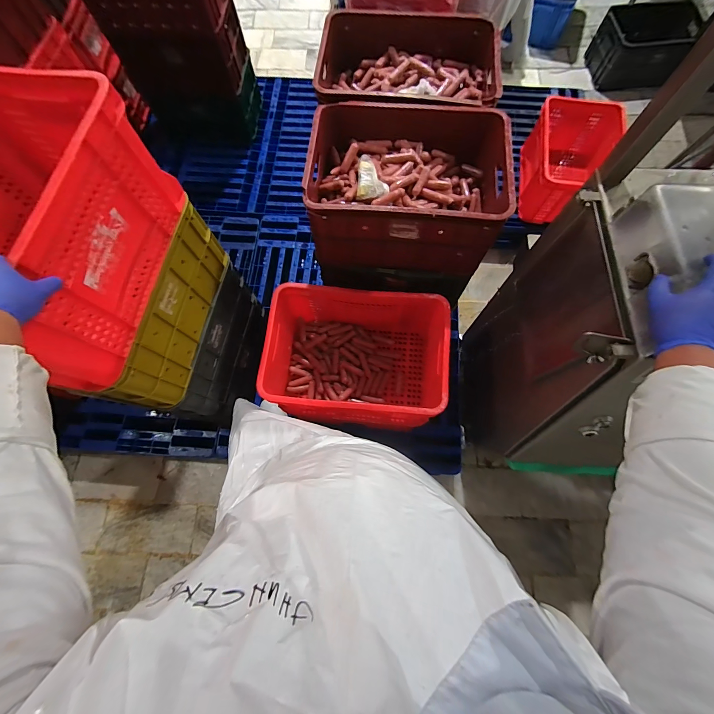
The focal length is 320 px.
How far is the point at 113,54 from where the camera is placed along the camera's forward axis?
1.584 m

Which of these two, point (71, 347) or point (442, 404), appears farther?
point (442, 404)

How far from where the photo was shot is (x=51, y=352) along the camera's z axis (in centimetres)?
53.8

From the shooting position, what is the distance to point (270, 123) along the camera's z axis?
1873mm

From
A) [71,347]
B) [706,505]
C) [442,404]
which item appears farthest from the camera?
[442,404]

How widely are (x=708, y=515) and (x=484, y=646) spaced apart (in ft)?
0.823

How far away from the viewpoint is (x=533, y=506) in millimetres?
1356

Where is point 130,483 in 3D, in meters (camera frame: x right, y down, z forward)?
(-0.986, 0.550, 1.406)

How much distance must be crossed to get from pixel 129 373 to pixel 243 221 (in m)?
1.245

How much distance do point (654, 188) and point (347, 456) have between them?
24.79 inches

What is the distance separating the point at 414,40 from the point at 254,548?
1389mm

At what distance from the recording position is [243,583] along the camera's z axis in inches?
9.52

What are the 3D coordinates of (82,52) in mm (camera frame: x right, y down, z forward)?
(-1205, -1335, 1417)

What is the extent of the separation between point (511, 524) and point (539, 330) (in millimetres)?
1059

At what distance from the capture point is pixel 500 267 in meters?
1.703

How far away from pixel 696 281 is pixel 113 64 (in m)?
2.439

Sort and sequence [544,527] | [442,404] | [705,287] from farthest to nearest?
1. [544,527]
2. [442,404]
3. [705,287]

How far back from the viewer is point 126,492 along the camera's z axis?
1.412 m

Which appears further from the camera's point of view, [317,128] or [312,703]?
[317,128]

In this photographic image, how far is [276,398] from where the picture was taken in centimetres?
86.6

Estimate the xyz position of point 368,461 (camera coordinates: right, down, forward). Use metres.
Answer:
(0.015, 0.138, 0.426)

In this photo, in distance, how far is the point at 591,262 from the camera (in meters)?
0.618

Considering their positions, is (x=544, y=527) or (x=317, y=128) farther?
(x=544, y=527)
